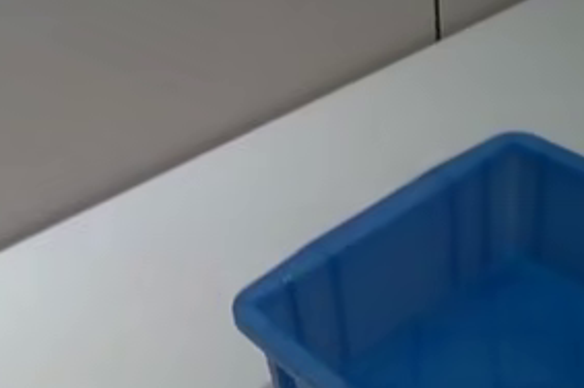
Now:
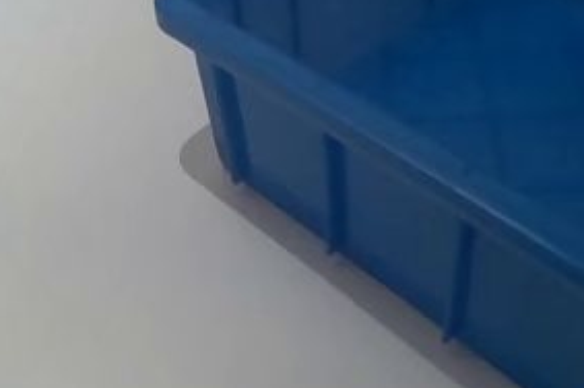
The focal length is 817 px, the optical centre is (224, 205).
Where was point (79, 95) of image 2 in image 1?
[174, 348]
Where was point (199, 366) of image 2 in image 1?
out of view
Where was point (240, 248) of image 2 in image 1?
out of view
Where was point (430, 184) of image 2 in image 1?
out of view
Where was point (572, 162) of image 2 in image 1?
out of view
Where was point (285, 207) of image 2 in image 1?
out of view
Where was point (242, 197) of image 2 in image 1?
out of view
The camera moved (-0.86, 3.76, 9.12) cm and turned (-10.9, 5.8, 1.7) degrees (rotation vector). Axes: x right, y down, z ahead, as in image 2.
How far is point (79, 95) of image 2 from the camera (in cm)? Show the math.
Same point in image 1: (174, 348)
Lens distortion: small
With the camera's turn undone = (174, 348) rotated by (10.9, -5.8, -1.7) degrees = (93, 194)
Shift in y = 194 − 95 = 99 px
Pixels from centre = 194 − 205 = -11 px
Depth = (focal length × move down − pixels from centre × move ahead) ÷ shift = (817 × 3.76 − (-11) × 9.12) ÷ 99 = (3071.92 − (-100.32)) ÷ 99 = 3172.24 ÷ 99 = 32.0 cm
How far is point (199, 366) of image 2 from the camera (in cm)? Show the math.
Same point in image 1: out of view, so can't triangulate
Estimated depth ≈ 23.0 cm
